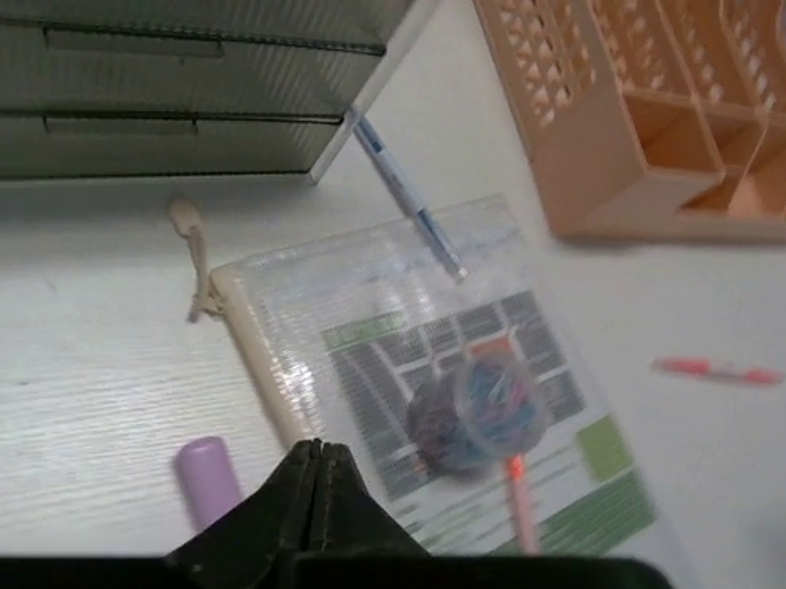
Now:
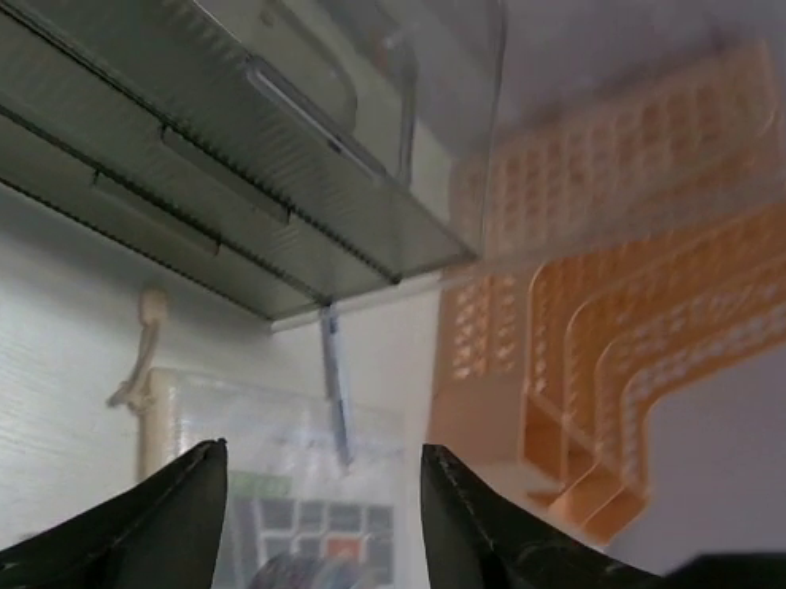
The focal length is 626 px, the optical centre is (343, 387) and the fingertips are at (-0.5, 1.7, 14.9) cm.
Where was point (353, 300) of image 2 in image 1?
[359, 98]
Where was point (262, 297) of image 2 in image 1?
[281, 152]
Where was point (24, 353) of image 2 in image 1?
[96, 312]
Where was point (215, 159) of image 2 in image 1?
[111, 34]
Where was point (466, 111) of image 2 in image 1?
out of view
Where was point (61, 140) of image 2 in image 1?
out of view
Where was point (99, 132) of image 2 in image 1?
[14, 79]
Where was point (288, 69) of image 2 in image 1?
out of view
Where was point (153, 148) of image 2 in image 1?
[53, 60]
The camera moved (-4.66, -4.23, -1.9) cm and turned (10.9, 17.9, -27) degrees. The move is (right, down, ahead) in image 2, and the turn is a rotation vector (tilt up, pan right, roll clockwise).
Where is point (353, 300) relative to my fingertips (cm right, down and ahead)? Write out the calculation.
Same point in image 1: (359, 98)
Lens distortion: small
Without the rotation = (359, 98) rotated by (-10.9, -17.9, 27) degrees = (269, 219)
Disparity in x = 269 − 353 = -84 px
Pixels from centre = 269 − 343 = -74 px
Depth = (focal length × move right − pixels from centre × move ahead) ÷ disparity = (626 × (-4.66) − (-74) × (-1.9)) ÷ (-84) = (-2917.16 − 140.6) ÷ (-84) = -3057.76 ÷ (-84) = 36.4 cm
Right of the camera = (x − centre x) × depth ÷ focal length = (353 − 343) × 36.4 ÷ 626 = 0.6 cm
Down from the camera = (y − centre y) × depth ÷ focal length = (300 − 387) × 36.4 ÷ 626 = -5.1 cm
From the fingertips = (right, down, depth) − fingertips = (0.6, -5.1, 36.4) − (-0.5, 1.7, 14.9) = (1.1, -6.8, 21.5) cm
Between the fingers? no
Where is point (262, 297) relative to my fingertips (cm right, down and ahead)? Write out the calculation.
Same point in image 1: (281, 152)
Lens distortion: small
Without the rotation = (281, 152) rotated by (-10.9, -17.9, 27) degrees = (177, 220)
Disparity in x = 177 − 262 = -85 px
Pixels from centre = 177 − 343 = -166 px
Depth = (focal length × move right − pixels from centre × move ahead) ÷ disparity = (626 × (-4.66) − (-166) × (-1.9)) ÷ (-85) = (-2917.16 − 315.4) ÷ (-85) = -3232.56 ÷ (-85) = 38.0 cm
Right of the camera = (x − centre x) × depth ÷ focal length = (262 − 343) × 38.0 ÷ 626 = -4.9 cm
Down from the camera = (y − centre y) × depth ÷ focal length = (297 − 387) × 38.0 ÷ 626 = -5.5 cm
From the fingertips = (right, down, depth) − fingertips = (-4.9, -5.5, 38.0) − (-0.5, 1.7, 14.9) = (-4.4, -7.2, 23.1) cm
Between the fingers? no
